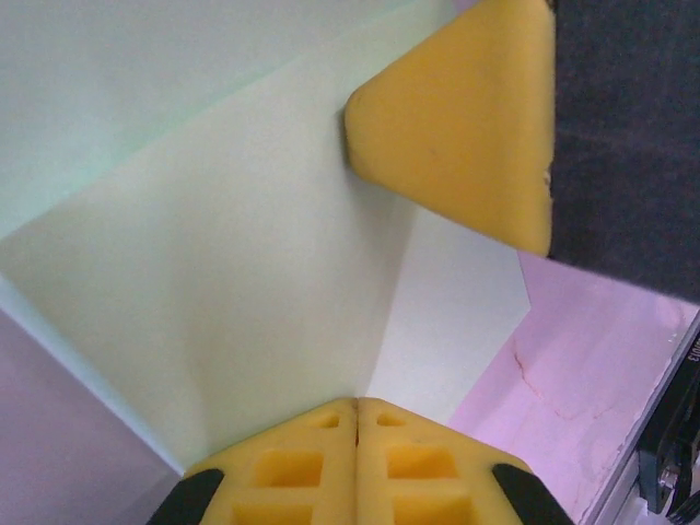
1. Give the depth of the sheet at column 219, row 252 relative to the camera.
70 mm
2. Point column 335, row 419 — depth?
82 mm
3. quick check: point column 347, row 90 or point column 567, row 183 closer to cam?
Point column 567, row 183
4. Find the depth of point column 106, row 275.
61 mm
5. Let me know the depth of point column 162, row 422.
69 mm
